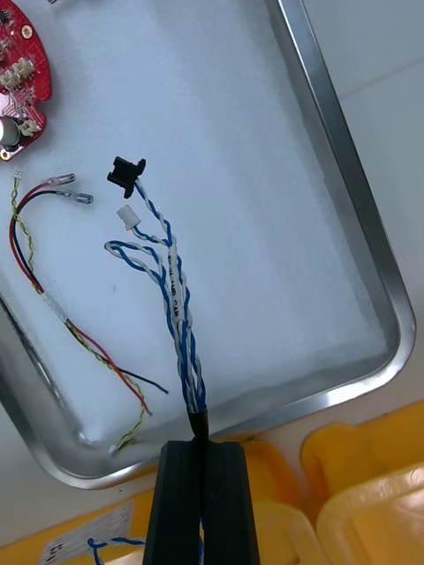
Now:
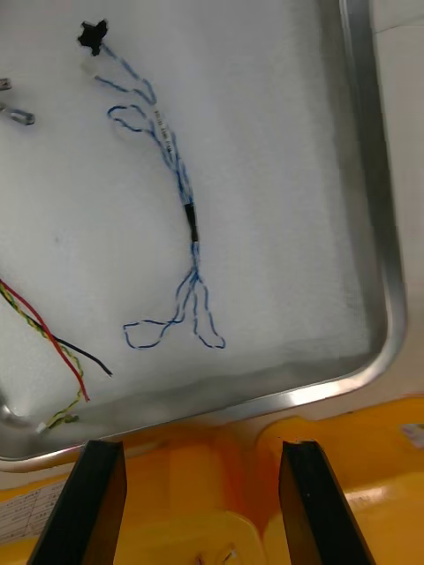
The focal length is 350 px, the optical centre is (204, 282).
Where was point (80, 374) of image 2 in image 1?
[142, 397]
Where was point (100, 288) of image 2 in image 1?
[151, 322]
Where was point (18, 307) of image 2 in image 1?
[88, 346]
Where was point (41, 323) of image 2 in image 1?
[106, 358]
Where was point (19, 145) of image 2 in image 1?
[83, 219]
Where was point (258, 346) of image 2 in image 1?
[289, 358]
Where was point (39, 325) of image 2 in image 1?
[105, 359]
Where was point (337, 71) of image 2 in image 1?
[318, 129]
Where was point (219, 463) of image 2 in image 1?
[269, 469]
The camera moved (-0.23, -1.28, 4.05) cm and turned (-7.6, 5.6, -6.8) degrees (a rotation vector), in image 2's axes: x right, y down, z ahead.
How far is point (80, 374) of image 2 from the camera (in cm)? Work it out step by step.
In image 1: (142, 397)
Lens distortion: small
Without the rotation = (142, 397) rotated by (7.6, -5.6, 6.8) degrees = (98, 340)
Parallax in y = 340 - 374 = -34 px
Pixels from centre = 340 - 282 = 58 px
Depth = (focal length * move down - pixels from centre * move ahead) / parallax = (350 * (-1.28) - 58 * 4.05) / (-34) = (-448 - 234.9) / (-34) = -682.9 / (-34) = 20.1 cm
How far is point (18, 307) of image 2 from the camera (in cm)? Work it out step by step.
In image 1: (88, 346)
Lens distortion: small
Without the rotation = (88, 346) rotated by (7.6, -5.6, 6.8) degrees = (46, 284)
Parallax in x = 46 - 18 = 28 px
Pixels from centre = 46 - 204 = -158 px
Depth = (focal length * move right - pixels from centre * move ahead) / parallax = (350 * (-0.23) - (-158) * 4.05) / 28 = (-80.5 - (-639.9)) / 28 = 559.4 / 28 = 20.0 cm
